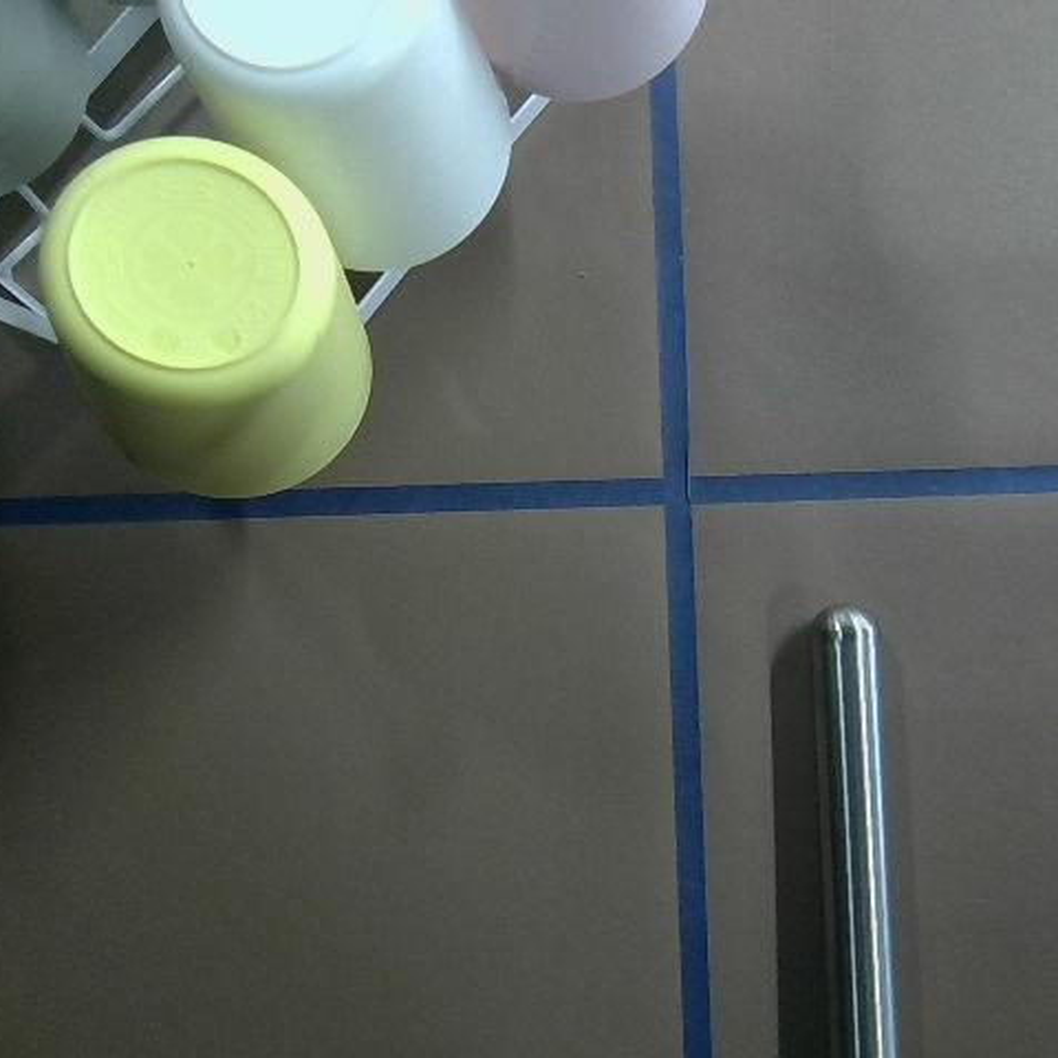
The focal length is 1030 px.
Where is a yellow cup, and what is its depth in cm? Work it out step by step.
Pixel: (201, 307)
Edge pixels: (76, 373), (335, 260)
Size in the image = √((335 − 76)² + (373 − 260)²) = 283 px
Actual size ≈ 5.7 cm
Depth = focal length × actual size ÷ size in the image = 1030 × 5.7 ÷ 283 = 20.7 cm
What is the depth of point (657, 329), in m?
0.368
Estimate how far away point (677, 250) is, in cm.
36.9
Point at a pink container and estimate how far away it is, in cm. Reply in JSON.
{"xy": [567, 49], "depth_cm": 26.9}
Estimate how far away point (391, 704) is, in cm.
36.0
